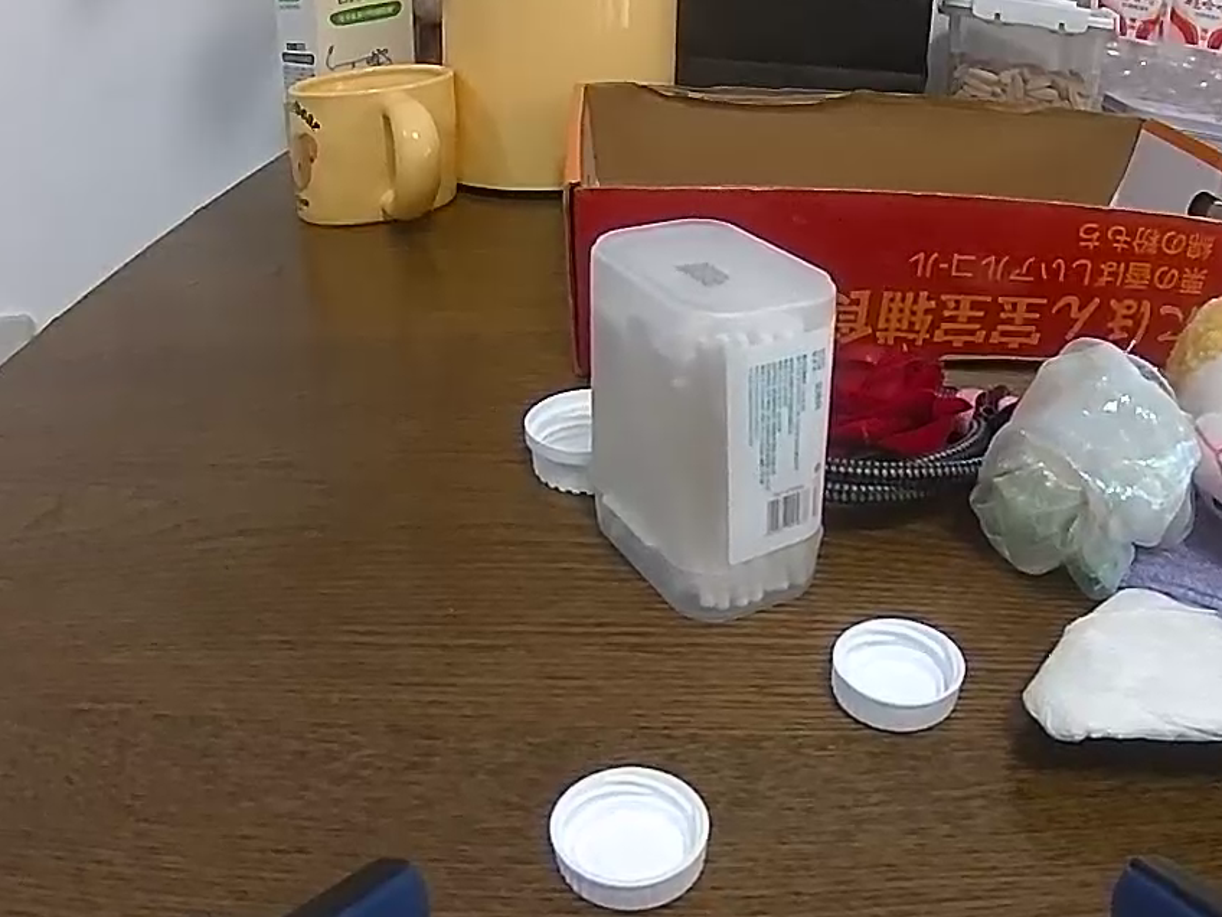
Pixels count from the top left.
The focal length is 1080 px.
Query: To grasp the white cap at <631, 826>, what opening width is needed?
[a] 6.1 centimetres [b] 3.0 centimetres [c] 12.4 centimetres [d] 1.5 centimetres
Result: b
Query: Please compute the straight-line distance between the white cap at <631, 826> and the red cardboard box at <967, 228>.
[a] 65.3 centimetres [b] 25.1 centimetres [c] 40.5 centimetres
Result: b
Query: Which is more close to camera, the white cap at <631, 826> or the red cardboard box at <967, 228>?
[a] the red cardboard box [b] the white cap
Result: b
